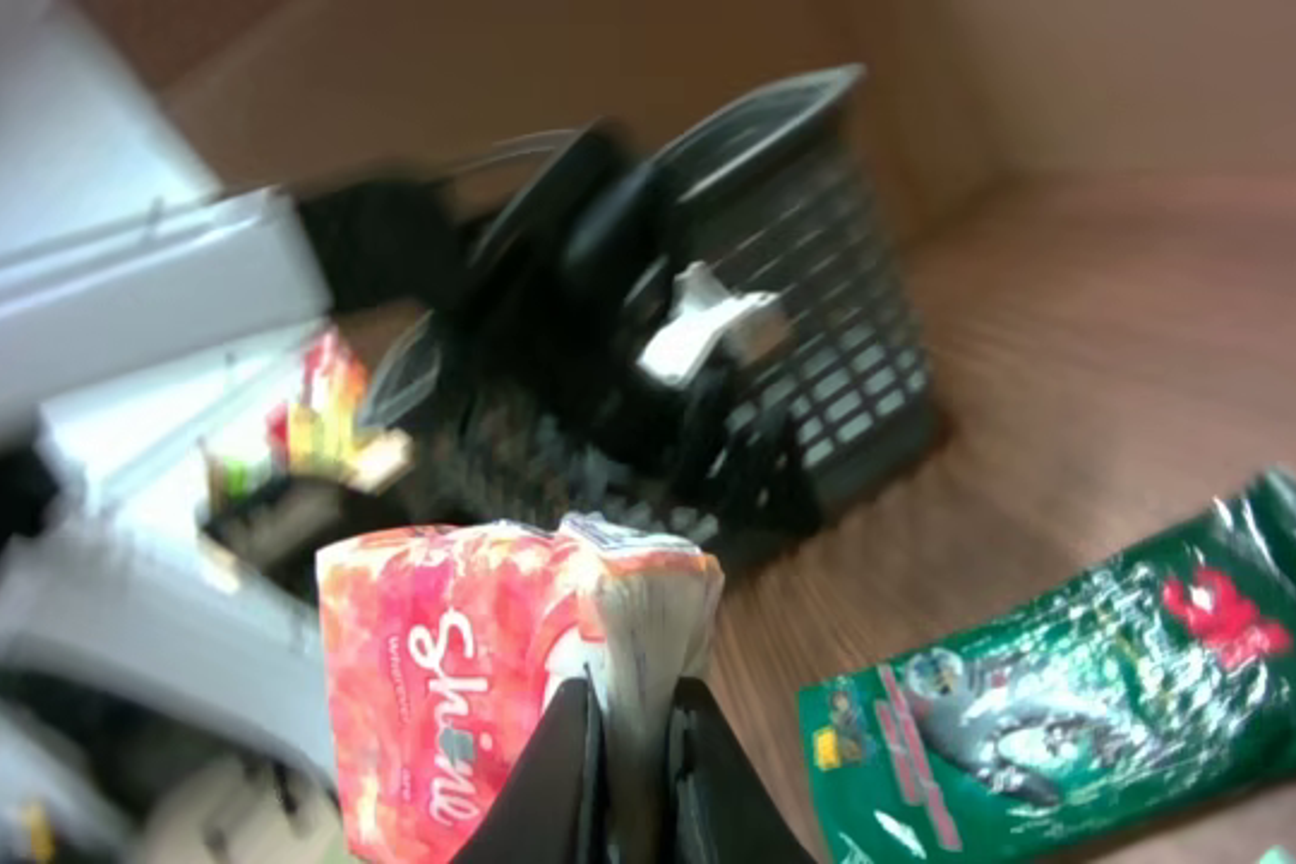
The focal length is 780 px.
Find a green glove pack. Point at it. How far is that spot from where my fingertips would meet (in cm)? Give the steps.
Where the fingertips would meet: pixel (636, 715), depth ≈ 9.5 cm
Green glove pack: pixel (1198, 673), depth ≈ 34.9 cm
Ahead = object depth - fingertip depth = 34.9 - 9.5 = 25.4 cm
Right of the fingertips ≈ 25.4 cm
Down from the fingertips ≈ 7.6 cm
Straight-line distance = sqrt(ahead^2 + right^2 + down^2) = sqrt(25.4^2 + 25.4^2 + 7.6^2) = 36.7 cm
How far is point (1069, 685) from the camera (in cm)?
38.1
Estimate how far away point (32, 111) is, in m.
2.241
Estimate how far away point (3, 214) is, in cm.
232.3
